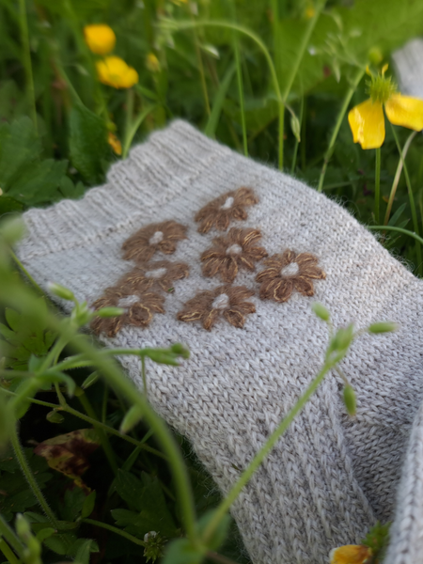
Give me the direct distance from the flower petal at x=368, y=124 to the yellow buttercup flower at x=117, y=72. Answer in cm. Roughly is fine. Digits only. 13
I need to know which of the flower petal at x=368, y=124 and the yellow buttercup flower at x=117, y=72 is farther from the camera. yellow buttercup flower
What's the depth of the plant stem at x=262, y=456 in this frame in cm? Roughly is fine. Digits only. 15
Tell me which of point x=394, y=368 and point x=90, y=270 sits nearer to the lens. point x=394, y=368
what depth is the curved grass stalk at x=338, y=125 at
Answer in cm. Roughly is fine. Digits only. 26
